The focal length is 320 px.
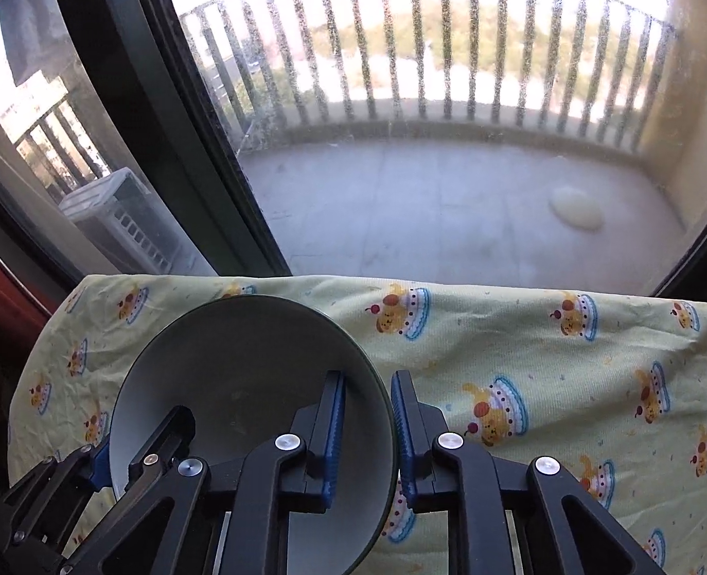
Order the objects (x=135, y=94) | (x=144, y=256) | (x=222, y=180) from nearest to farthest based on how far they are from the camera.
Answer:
(x=135, y=94) < (x=222, y=180) < (x=144, y=256)

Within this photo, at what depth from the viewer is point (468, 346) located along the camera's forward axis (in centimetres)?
16.8

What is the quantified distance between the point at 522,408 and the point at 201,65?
1.362 ft

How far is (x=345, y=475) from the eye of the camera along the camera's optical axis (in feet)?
0.338

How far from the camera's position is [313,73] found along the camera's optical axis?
10.61 inches

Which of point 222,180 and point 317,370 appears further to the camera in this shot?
point 222,180

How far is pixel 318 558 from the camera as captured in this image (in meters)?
0.079

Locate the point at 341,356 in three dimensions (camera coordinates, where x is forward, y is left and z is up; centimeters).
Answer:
(11.3, 0.4, -2.5)

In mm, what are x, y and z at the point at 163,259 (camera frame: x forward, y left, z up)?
(1320, 908, 142)

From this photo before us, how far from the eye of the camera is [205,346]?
13.0cm

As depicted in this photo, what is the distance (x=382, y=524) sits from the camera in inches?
2.94

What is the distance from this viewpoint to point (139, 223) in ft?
3.776

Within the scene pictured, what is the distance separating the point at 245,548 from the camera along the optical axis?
0.141ft

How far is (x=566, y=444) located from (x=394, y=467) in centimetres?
11.5

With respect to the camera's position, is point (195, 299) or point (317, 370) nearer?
point (317, 370)

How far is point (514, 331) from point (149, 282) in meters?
0.287

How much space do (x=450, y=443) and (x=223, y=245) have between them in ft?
1.301

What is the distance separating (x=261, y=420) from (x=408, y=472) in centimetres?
8.5

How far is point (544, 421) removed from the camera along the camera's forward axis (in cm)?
13.6

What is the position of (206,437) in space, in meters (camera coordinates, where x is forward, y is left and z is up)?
(0.130, 0.073, -0.072)

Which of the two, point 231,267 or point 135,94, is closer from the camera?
point 135,94

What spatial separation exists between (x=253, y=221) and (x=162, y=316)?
0.826ft

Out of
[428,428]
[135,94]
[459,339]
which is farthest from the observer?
[135,94]
